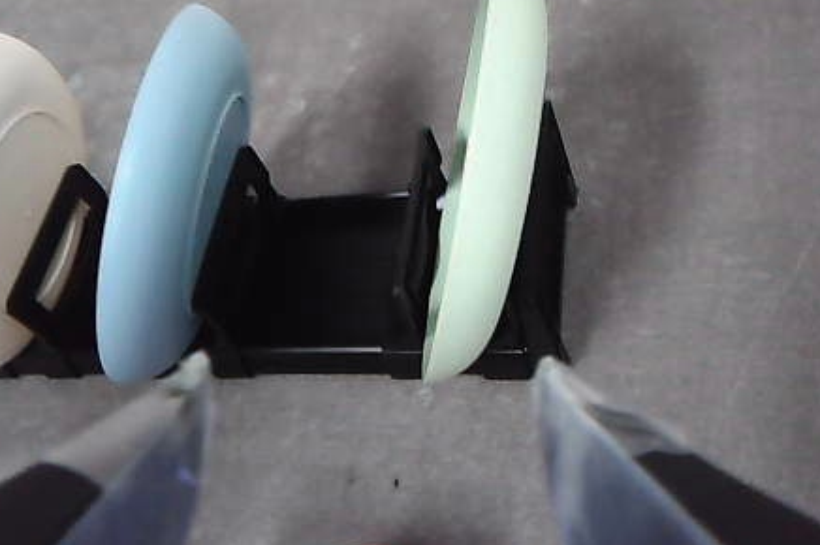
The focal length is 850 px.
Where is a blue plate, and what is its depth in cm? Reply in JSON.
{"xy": [187, 128], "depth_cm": 36.1}
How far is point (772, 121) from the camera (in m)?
0.458
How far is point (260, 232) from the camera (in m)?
0.510
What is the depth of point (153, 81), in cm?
35.4
